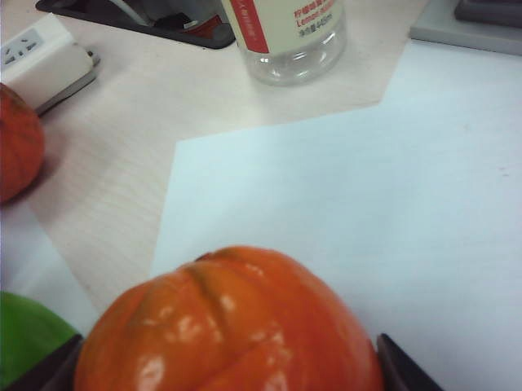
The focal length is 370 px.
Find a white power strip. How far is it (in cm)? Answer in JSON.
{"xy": [46, 67], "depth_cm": 25.0}
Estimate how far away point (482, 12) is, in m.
0.19
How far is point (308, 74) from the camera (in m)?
0.21
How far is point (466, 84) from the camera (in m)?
0.18
